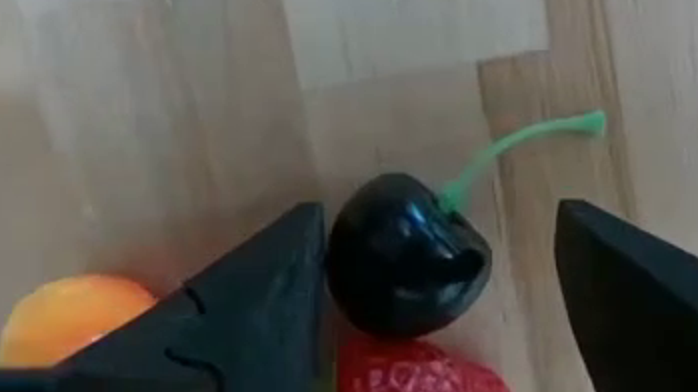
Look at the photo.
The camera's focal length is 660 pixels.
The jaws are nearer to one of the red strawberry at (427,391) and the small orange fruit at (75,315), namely the red strawberry.
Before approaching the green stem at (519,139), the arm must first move 0.012 m right and 0.013 m up.
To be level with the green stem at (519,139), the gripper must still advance 0.013 m.
